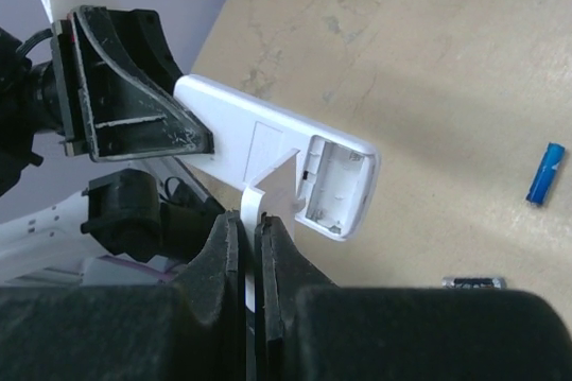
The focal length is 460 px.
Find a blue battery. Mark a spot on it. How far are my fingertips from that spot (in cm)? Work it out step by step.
Where the fingertips would meet: at (253, 214), depth ≈ 14.8 cm
Blue battery: at (555, 153), depth ≈ 30.7 cm
Forward = object depth - fingertip depth = 30.7 - 14.8 = 15.9 cm
Right of the fingertips ≈ 20.1 cm
Down from the fingertips ≈ -1.2 cm
Total distance = sqrt(forward^2 + right^2 + down^2) = sqrt(15.9^2 + 20.1^2 + (-1.2)^2) = 25.7 cm
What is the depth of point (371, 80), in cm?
46.3
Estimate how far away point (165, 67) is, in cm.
31.1
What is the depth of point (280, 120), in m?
0.24
